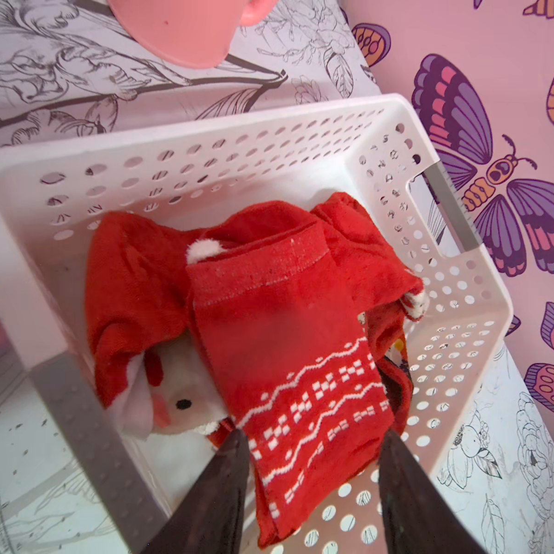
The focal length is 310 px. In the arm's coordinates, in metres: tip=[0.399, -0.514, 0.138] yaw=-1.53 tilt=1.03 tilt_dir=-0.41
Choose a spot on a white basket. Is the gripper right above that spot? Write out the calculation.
White basket: pixel (195, 143)
Going straight down, the gripper lands at: (217, 435)
Offset right in the picture ≈ -0.042 m
Offset up in the picture ≈ 0.124 m
Picture right, in the arm's axes = (cos(yaw), sin(yaw)) = (cos(-1.53), sin(-1.53)) = (0.041, -0.999)
Picture up, in the arm's axes = (-sin(yaw), cos(yaw)) = (0.999, 0.041)
Move = offset right × picture right + offset up × picture up = -0.042 × (0.041, -0.999) + 0.124 × (0.999, 0.041) = (0.122, 0.047) m
New position = tip + move = (0.399, -0.514) + (0.122, 0.047) = (0.521, -0.467) m
Length of the move = √(0.122² + 0.047²) = 0.131 m
Lined up (within 0.02 m)? 0.131 ≥ 0.02, so no
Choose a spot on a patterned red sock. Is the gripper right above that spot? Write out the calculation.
Patterned red sock: pixel (286, 345)
Going straight down, the gripper lands at: (217, 435)
Offset right in the picture ≈ 0.010 m
Offset up in the picture ≈ 0.037 m
Picture right, in the arm's axes = (cos(yaw), sin(yaw)) = (cos(-1.53), sin(-1.53)) = (0.041, -0.999)
Picture up, in the arm's axes = (-sin(yaw), cos(yaw)) = (0.999, 0.041)
Move = offset right × picture right + offset up × picture up = 0.010 × (0.041, -0.999) + 0.037 × (0.999, 0.041) = (0.037, -0.008) m
New position = tip + move = (0.399, -0.514) + (0.037, -0.008) = (0.436, -0.522) m
Length of the move = √(0.037² + (-0.008)²) = 0.038 m
Lined up (within 0.02 m)? 0.038 ≥ 0.02, so no
